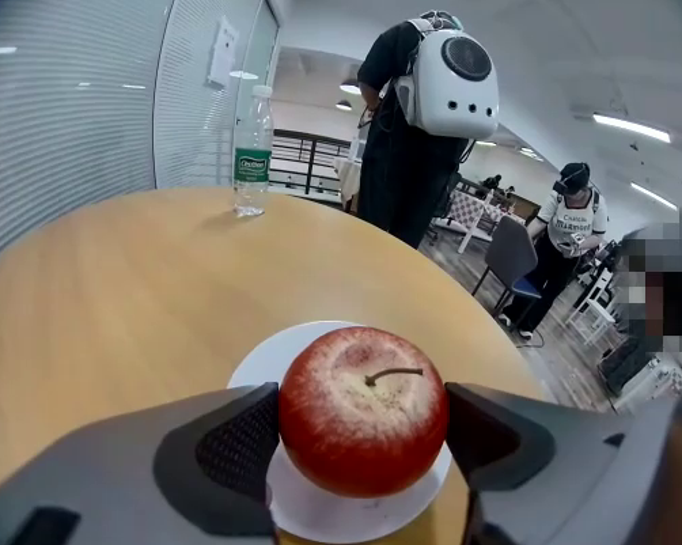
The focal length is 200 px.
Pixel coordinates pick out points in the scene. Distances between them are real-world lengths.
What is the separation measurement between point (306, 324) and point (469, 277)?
2352mm

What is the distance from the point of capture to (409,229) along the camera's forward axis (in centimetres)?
92.7

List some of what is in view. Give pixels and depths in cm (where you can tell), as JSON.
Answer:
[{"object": "white backpack", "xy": [432, 122], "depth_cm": 55.8}, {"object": "red apple", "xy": [364, 412], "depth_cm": 7.1}, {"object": "small white plate", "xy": [280, 352], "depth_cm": 15.1}, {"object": "clear water bottle", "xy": [249, 154]}]

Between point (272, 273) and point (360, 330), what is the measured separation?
176mm

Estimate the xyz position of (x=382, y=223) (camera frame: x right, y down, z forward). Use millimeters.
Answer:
(193, -234, 944)

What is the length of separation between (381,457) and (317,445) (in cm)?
2.6

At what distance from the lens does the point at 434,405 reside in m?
0.07

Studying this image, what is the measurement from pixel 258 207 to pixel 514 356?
48.0 centimetres

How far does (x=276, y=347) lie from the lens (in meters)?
0.15

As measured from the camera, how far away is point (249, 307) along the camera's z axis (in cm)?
19.5

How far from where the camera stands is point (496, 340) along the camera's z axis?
20.7cm

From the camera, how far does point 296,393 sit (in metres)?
0.08

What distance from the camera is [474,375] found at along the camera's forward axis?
6.32 inches

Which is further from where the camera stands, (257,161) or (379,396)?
(257,161)

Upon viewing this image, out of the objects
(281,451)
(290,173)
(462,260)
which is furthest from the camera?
(290,173)

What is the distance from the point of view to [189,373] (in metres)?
0.13

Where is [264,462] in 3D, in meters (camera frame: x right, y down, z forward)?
(-0.040, 0.091, 0.074)

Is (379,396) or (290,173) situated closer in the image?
(379,396)
